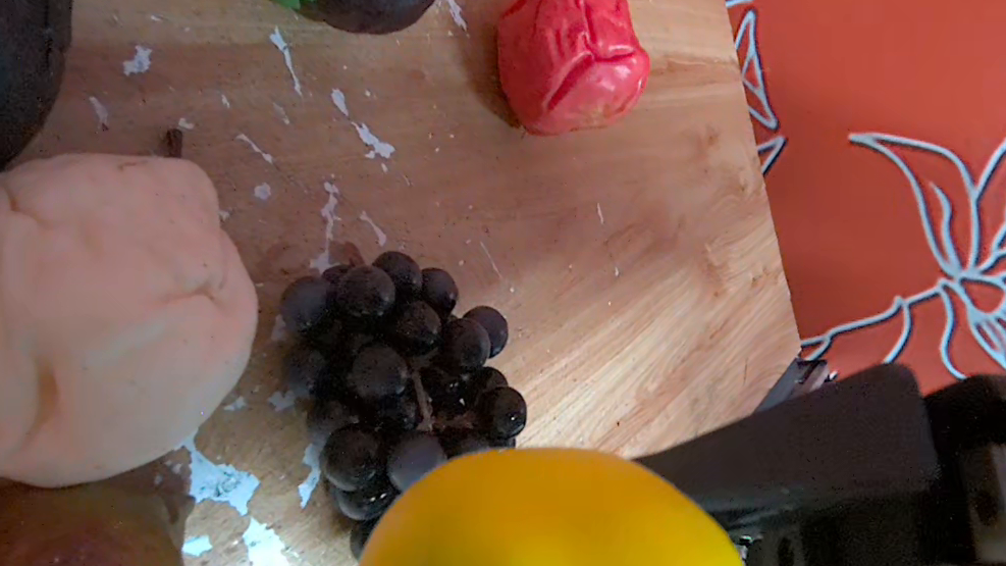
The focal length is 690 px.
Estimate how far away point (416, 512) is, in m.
0.082
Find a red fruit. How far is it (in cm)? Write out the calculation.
Position in the image: (570, 50)
Endpoints: (500, 73), (631, 23)
Apparent span = √((631 - 500)² + (73 - 23)²) = 140 px
Real span ≈ 6.4 cm
Distance = focal length · real span / apparent span = 690 · 6.4 / 140 = 31.5 cm
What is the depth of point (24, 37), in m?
0.141
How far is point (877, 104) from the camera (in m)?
0.637
